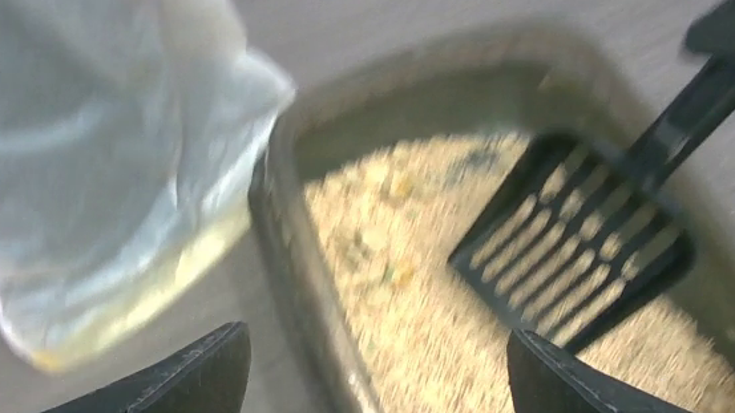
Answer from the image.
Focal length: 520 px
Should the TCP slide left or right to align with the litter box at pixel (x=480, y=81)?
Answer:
right
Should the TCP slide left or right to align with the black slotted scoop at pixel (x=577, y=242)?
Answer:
right
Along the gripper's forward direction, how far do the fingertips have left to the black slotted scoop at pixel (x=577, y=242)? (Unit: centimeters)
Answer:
~12 cm
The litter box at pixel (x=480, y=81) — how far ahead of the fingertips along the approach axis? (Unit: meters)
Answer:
~0.26 m
